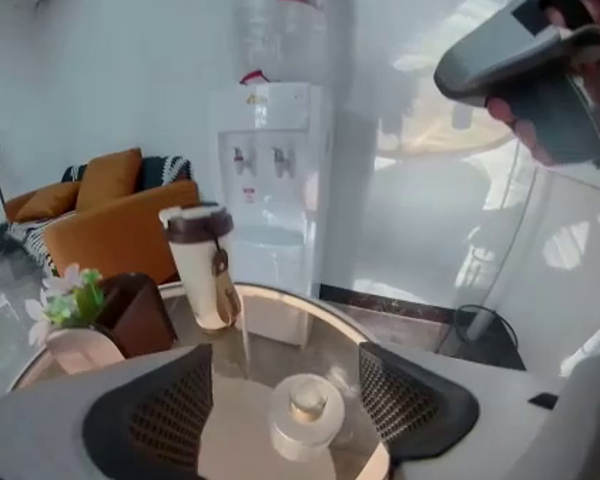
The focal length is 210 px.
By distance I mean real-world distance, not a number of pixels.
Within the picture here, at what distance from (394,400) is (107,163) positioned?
1453 mm

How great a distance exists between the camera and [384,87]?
23.65 inches

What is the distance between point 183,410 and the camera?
6.0cm

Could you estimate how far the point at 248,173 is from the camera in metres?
0.559

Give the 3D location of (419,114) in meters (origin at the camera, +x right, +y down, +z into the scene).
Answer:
(0.398, -0.410, 0.606)

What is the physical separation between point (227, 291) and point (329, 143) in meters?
0.535

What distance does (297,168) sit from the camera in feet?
1.713

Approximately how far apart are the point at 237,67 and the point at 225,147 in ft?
0.785

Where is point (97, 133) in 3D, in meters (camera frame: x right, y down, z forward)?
(-1.383, -0.749, 1.031)

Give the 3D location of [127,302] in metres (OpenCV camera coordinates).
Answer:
(-0.218, 0.081, 0.220)

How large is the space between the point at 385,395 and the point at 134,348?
0.256 m

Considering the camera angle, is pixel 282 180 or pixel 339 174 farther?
pixel 339 174

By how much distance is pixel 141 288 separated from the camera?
22.7cm

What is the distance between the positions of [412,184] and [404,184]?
1.20 inches

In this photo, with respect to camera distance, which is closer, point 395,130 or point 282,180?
point 282,180

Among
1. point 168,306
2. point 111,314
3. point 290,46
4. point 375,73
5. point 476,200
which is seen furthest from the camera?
point 476,200

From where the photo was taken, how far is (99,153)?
3.600 feet

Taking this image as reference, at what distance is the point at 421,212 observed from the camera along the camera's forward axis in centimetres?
73.8

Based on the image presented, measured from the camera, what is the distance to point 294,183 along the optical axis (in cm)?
54.3

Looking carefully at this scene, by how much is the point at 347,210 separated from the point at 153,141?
1049mm

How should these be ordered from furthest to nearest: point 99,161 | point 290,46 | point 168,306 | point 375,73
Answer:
point 99,161 > point 375,73 > point 290,46 > point 168,306

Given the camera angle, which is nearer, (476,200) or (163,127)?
(476,200)

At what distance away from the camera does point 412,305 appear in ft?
2.963
